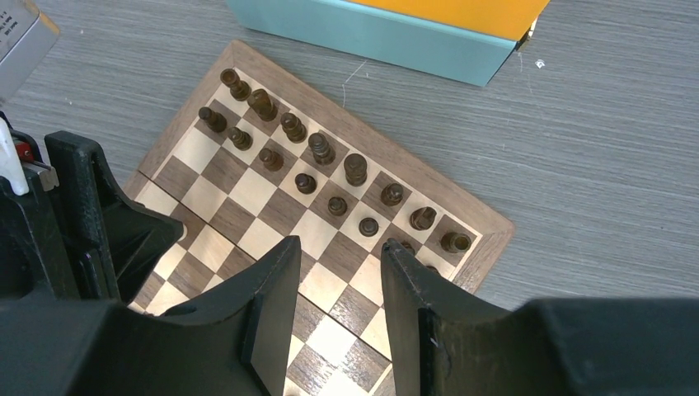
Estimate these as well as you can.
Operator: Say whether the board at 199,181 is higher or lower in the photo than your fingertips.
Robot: Higher
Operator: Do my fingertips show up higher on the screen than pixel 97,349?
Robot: Yes
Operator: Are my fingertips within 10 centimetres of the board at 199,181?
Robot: No
